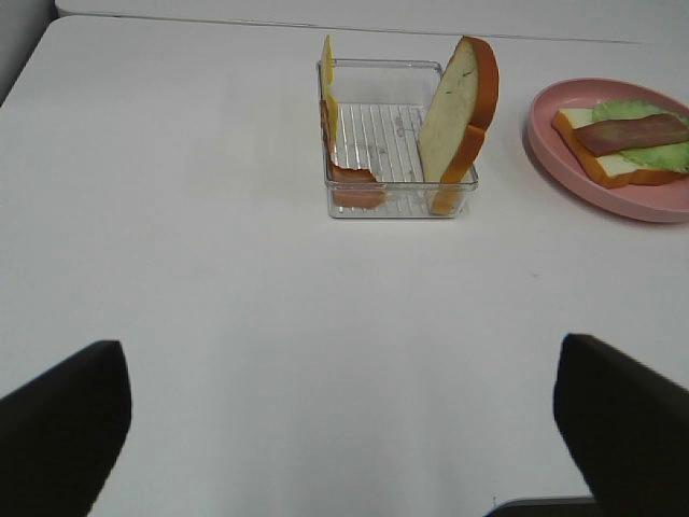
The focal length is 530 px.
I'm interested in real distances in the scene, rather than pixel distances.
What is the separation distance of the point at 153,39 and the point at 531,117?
17.49 inches

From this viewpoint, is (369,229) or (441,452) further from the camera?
(369,229)

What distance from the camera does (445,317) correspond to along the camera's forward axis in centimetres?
41.9

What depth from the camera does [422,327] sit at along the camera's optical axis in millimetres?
410

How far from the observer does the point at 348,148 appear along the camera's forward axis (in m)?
0.55

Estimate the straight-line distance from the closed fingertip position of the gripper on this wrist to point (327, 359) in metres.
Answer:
0.27

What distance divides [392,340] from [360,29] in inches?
18.13

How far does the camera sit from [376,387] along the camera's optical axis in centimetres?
37.4

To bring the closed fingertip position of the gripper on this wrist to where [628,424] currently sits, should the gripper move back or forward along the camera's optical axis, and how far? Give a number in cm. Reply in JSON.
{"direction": "back", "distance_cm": 2.5}

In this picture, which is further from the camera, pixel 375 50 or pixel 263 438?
pixel 375 50

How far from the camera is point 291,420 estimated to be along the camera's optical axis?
13.89 inches

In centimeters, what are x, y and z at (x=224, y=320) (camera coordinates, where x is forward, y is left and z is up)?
(39.9, 8.9, -6.4)

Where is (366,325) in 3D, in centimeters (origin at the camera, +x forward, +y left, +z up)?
(40.7, -1.8, -7.0)

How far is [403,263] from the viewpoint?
45.2 centimetres

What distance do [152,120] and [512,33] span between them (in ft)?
1.60

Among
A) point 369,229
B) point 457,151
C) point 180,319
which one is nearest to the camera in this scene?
point 180,319

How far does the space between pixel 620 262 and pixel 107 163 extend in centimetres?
47.4

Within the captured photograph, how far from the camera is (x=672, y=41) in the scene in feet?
2.48

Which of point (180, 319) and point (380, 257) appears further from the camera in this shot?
point (380, 257)

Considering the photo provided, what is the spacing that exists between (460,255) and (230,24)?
0.43 m

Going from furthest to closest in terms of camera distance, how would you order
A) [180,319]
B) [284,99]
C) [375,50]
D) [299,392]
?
[375,50]
[284,99]
[180,319]
[299,392]

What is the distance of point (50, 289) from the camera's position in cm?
40.3

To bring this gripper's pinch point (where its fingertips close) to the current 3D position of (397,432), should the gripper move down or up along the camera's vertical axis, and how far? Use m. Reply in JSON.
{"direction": "down", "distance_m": 0.100}

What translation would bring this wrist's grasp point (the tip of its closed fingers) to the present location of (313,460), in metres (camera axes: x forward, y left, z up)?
(0.217, 0.018, -0.111)

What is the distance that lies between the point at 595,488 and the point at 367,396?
271 millimetres

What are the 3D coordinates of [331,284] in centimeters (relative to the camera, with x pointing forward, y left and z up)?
(42.9, 0.9, -4.1)

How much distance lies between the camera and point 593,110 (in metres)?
0.58
